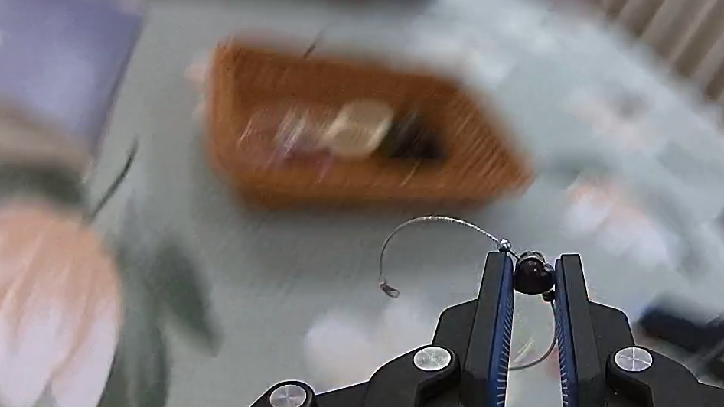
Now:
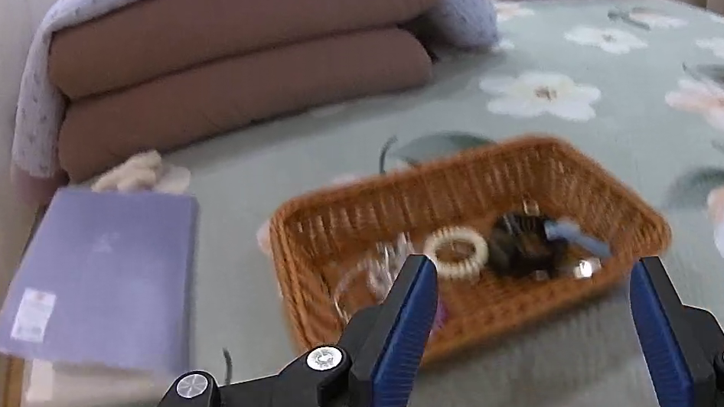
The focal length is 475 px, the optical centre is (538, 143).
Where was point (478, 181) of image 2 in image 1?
[388, 92]
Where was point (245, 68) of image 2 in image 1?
out of view
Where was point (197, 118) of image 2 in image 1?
out of view
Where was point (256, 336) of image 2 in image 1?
[164, 142]
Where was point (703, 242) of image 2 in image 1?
[557, 208]
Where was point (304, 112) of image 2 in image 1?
out of view
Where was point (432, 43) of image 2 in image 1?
out of view
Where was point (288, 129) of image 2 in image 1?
out of view
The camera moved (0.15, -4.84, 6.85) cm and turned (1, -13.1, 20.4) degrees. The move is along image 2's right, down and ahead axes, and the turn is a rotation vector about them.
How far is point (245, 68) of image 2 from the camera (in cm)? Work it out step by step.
Same point in image 1: out of view, so can't triangulate
Depth ≈ 54.5 cm
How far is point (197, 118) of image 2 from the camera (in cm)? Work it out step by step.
Same point in image 1: out of view, so can't triangulate
Depth ≈ 50.9 cm
